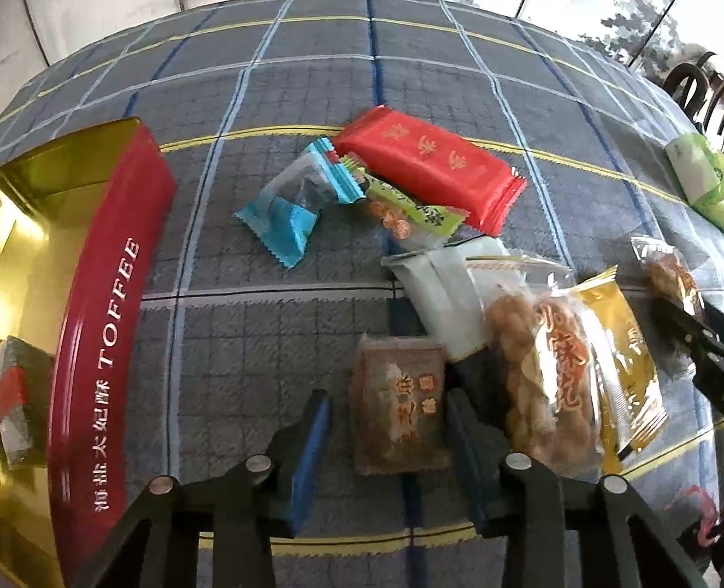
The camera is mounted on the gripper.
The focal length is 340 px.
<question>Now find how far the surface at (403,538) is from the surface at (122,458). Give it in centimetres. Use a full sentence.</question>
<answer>The 3D distance between the surface at (122,458) and the surface at (403,538) comes to 12.9 centimetres.</answer>
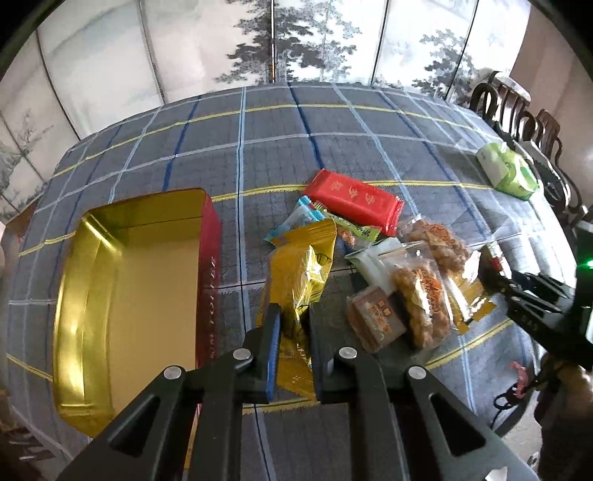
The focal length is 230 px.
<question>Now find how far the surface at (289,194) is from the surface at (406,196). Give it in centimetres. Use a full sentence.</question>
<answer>The 3D distance between the surface at (406,196) and the surface at (289,194) comes to 14.9 centimetres.</answer>
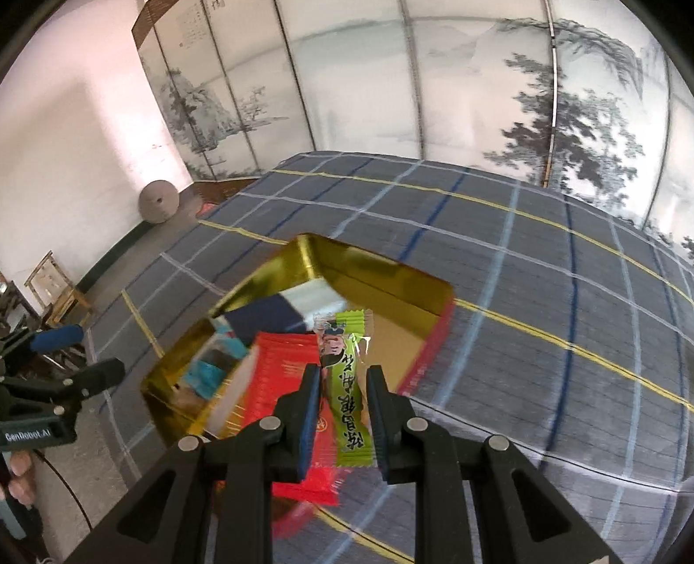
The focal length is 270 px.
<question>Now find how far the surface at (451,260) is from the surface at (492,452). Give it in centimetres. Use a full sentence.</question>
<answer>The 3D distance between the surface at (492,452) and the surface at (451,260) comes to 25.8 centimetres.</answer>
